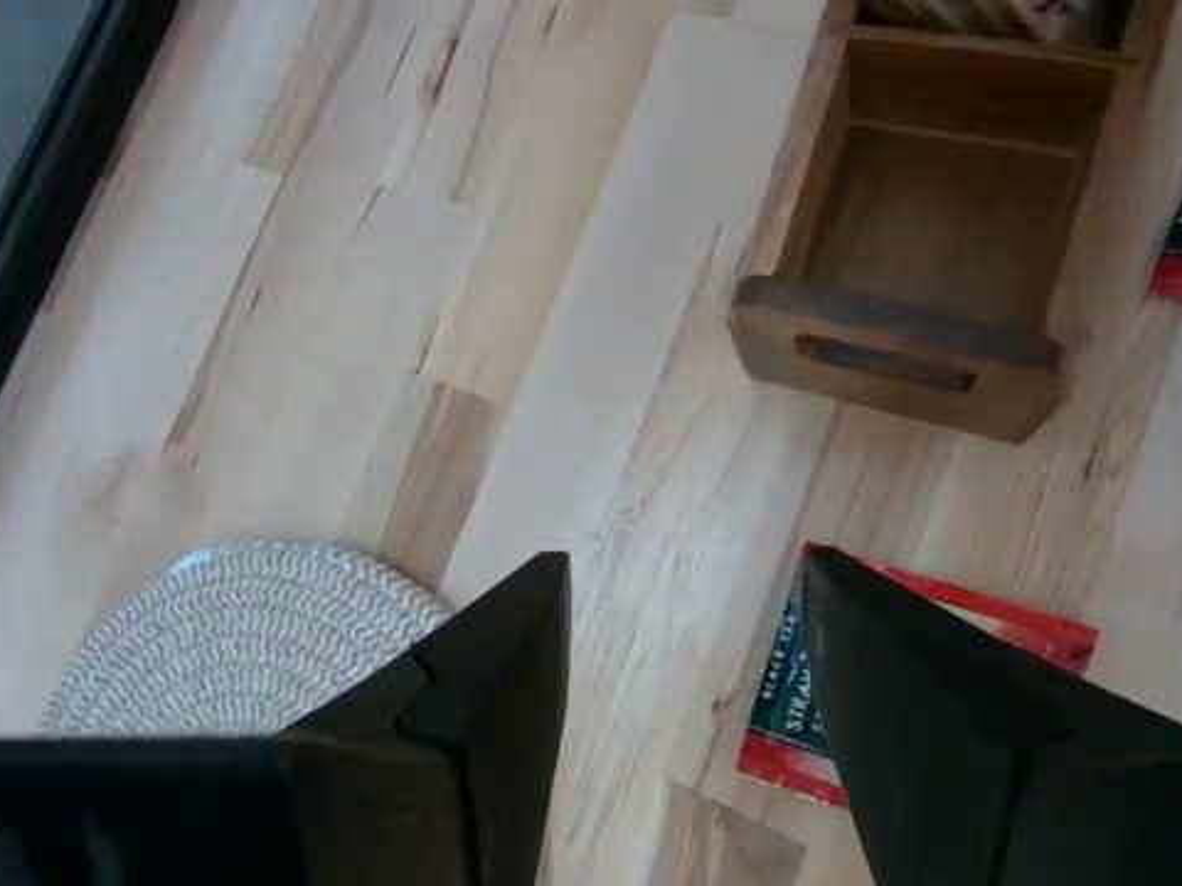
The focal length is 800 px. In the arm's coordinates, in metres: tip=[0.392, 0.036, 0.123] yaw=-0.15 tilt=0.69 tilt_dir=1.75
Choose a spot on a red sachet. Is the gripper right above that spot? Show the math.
Red sachet: at (789, 702)
Spot straight below the gripper: (770, 644)
Error right in the picture ≈ 0.005 m
Error up in the picture ≈ -0.017 m
Picture right, in the arm's axes = (cos(yaw), sin(yaw)) = (cos(-0.15), sin(-0.15)) = (0.989, -0.149)
Picture up, in the arm's axes = (-sin(yaw), cos(yaw)) = (0.149, 0.989)
Move = error right × picture right + error up × picture up = 0.005 × (0.989, -0.149) + (-0.017) × (0.149, 0.989) = (0.002, -0.018) m
Target = tip + move = (0.392, 0.036) + (0.002, -0.018) = (0.394, 0.018) m
Length of the move = √(0.002² + (-0.018)²) = 0.018 m
Lined up (within 0.02 m)? 0.018 < 0.02, so yes
